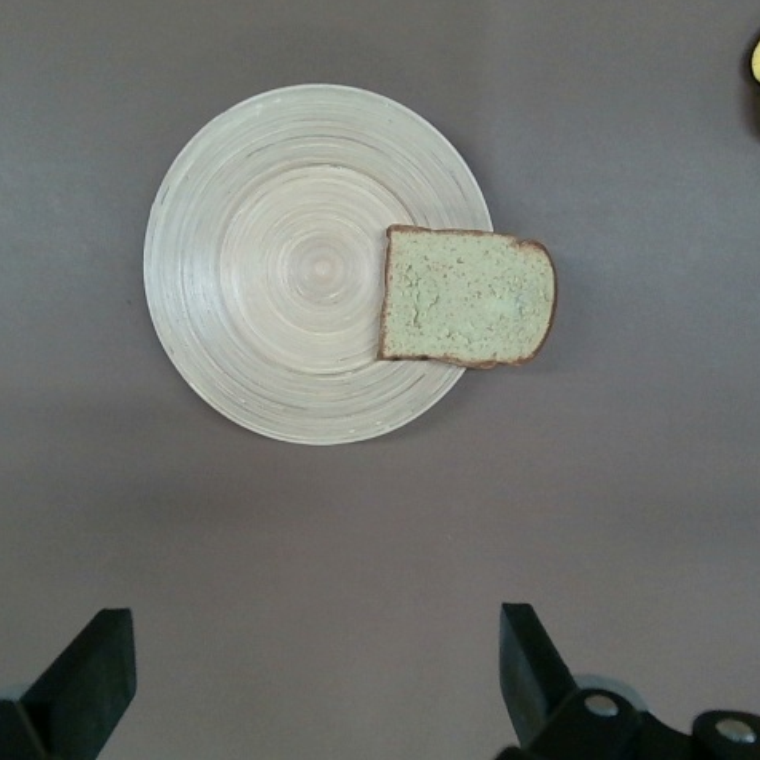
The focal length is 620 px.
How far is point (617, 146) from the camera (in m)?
0.534
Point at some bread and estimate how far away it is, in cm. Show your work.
Position in the image: (470, 300)
Edges: (385, 292), (554, 305)
Apparent span = sqrt((554 - 385)^2 + (305 - 292)^2) = 169 px
Actual span ≈ 13.8 cm
Distance = focal length * actual span / apparent span = 620 * 13.8 / 169 = 50.6 cm
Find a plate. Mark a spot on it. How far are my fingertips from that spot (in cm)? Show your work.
Where the fingertips would meet: pixel (320, 617), depth ≈ 16.4 cm
Plate: pixel (278, 201), depth ≈ 54.1 cm
Forward = object depth - fingertip depth = 54.1 - 16.4 = 37.7 cm
Right of the fingertips ≈ -6.0 cm
Down from the fingertips ≈ -22.1 cm
Distance = sqrt(forward^2 + right^2 + down^2) = sqrt(37.7^2 + (-6.0)^2 + (-22.1)^2) = 44.1 cm
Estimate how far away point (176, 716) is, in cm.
62.0
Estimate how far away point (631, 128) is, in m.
0.531
